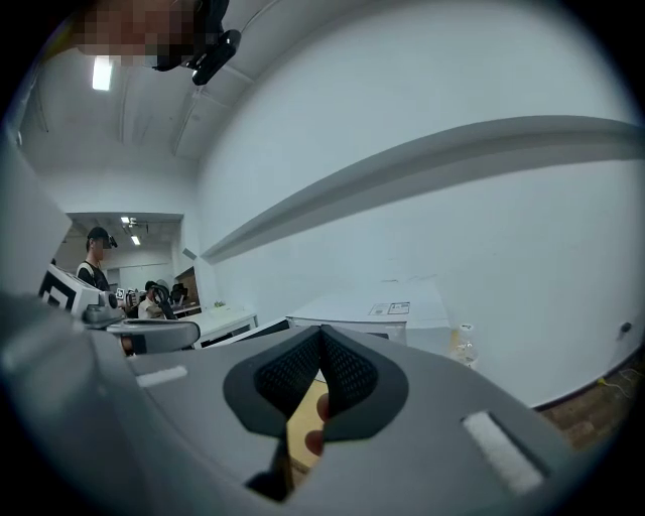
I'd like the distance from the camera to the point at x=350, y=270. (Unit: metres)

About 0.757m.

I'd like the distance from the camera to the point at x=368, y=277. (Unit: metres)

About 0.705m.

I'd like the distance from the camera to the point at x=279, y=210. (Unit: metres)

About 0.922m.

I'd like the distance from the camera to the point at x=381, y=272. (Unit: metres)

About 0.668m.

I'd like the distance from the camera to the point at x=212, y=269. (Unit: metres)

About 1.995m.

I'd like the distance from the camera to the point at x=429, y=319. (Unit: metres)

About 0.236m.

